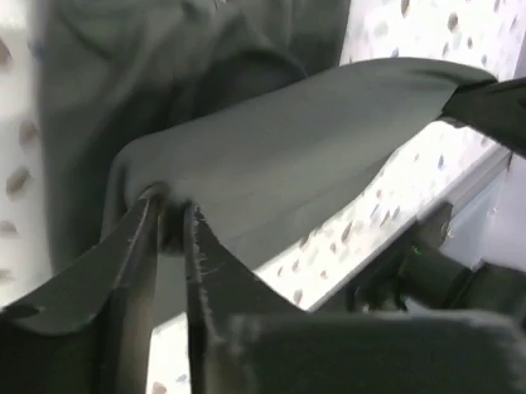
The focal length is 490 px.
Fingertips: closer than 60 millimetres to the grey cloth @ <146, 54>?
nope
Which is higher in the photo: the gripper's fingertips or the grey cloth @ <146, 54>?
the grey cloth @ <146, 54>
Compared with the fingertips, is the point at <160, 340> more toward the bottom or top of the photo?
bottom
